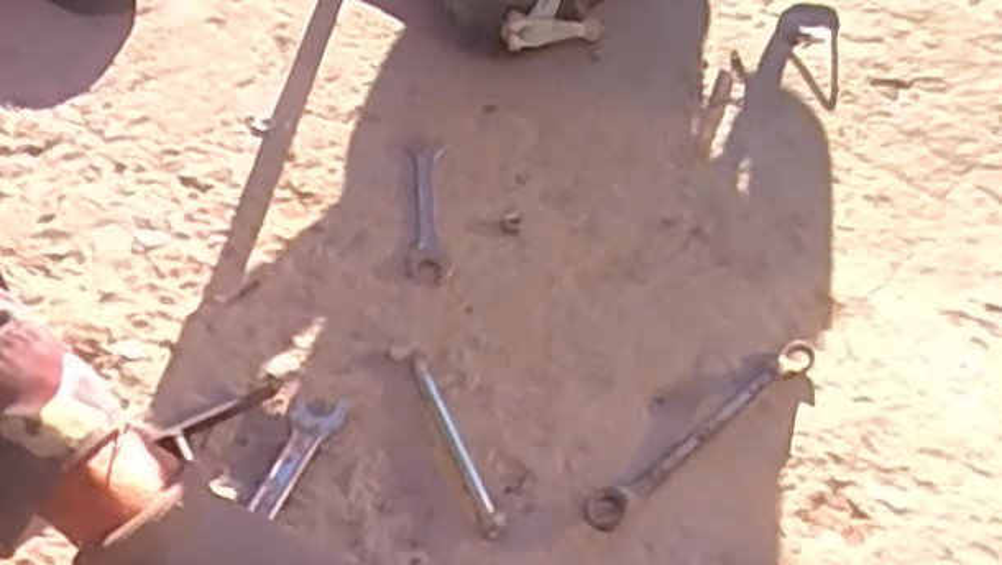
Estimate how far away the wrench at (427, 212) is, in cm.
82.5
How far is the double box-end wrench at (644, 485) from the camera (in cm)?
70.2
